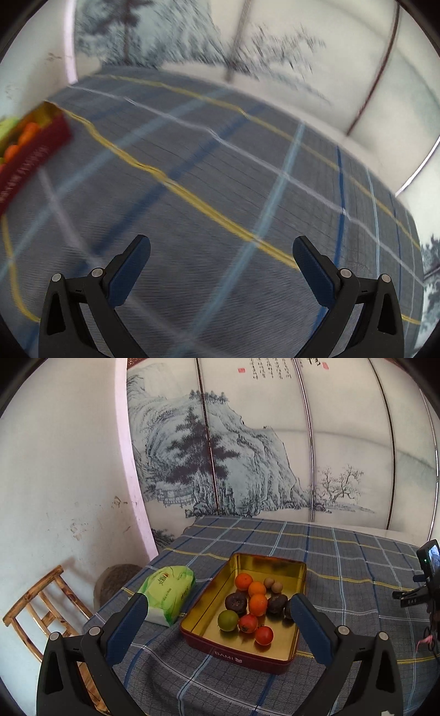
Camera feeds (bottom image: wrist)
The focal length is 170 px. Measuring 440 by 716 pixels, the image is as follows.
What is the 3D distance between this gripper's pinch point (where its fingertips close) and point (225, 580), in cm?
25.9

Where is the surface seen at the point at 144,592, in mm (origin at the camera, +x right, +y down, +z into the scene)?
(-141, 88, 290)

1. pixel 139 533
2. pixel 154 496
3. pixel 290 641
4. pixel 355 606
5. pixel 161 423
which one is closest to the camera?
pixel 290 641

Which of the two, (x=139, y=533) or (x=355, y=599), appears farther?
(x=139, y=533)

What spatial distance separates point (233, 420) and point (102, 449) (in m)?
0.750

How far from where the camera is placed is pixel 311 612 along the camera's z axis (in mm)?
79

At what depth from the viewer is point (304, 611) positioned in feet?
0.275

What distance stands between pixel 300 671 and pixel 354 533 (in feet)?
1.947

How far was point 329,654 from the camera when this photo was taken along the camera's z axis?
53mm

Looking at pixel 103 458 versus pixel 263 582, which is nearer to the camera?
pixel 263 582

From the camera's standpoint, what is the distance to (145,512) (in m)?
1.027

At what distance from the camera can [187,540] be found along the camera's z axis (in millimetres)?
624

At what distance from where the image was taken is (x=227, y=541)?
1.889 ft

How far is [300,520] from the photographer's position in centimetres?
80.1

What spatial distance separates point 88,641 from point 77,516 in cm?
91.6

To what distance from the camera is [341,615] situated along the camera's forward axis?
0.799 ft

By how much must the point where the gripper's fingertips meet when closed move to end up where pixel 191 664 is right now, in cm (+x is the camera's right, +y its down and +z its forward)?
(-4.2, 15.1, 8.5)

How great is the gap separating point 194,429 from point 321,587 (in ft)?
2.785

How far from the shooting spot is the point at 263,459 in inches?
27.81

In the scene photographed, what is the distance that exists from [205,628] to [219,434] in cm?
79.9

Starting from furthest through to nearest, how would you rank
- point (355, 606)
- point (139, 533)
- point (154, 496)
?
point (139, 533) → point (154, 496) → point (355, 606)

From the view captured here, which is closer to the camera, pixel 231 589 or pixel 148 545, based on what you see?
pixel 231 589

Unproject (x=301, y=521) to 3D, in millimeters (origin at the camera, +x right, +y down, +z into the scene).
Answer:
(429, -127, 800)

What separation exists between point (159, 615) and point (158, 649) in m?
0.066

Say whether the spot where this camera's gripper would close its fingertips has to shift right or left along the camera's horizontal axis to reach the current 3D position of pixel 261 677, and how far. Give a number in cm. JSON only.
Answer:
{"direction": "right", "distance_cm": 6.2}

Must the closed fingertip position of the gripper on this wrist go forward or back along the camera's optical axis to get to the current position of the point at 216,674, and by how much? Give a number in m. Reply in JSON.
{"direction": "forward", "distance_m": 0.066}

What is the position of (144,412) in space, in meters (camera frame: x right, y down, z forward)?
(-0.436, -0.773, 0.685)
